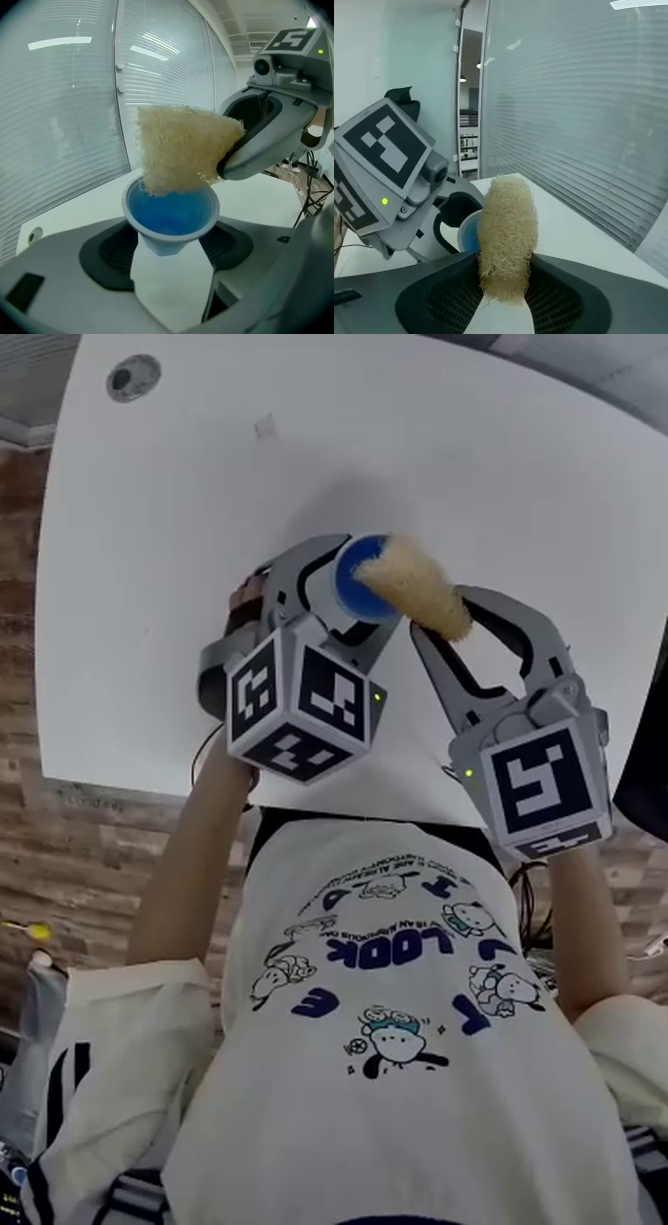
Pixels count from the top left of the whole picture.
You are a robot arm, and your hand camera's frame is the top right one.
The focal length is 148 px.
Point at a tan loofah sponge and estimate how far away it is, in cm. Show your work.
Pixel: (508, 234)
Opposite edges: (478, 237), (538, 237)
Apparent span = 538 - 478 = 60 px
Real span ~ 4.0 cm
Depth = focal length * real span / apparent span = 148 * 4.0 / 60 = 9.9 cm
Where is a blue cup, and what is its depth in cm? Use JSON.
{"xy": [470, 230], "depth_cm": 15.9}
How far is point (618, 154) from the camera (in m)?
0.322
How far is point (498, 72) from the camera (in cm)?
70.1
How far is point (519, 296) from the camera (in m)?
0.086
